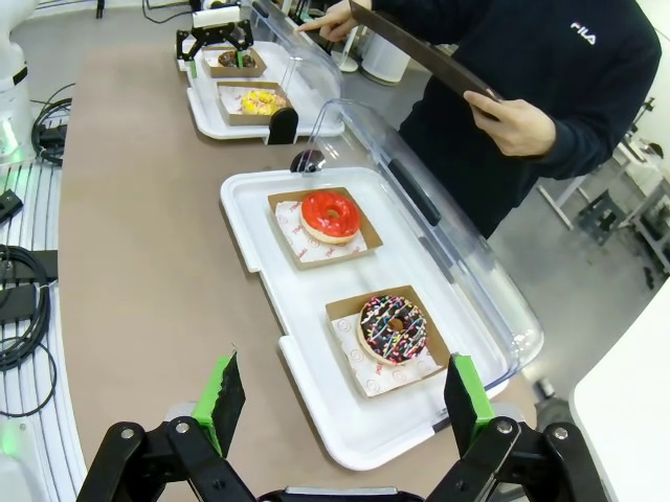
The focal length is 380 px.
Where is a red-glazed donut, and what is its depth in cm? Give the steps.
Position in the image: (329, 217)
Opposite edges: (302, 217), (359, 217)
Span in the image = 359 - 302 = 57 px
True span: about 8.9 cm
Distance from the camera = focal length * true span / span in the image = 380 * 8.9 / 57 = 59.3 cm
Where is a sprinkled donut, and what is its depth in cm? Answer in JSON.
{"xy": [392, 326], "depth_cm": 47.3}
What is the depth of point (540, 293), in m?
2.177
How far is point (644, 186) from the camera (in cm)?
362.0
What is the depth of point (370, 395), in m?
0.426
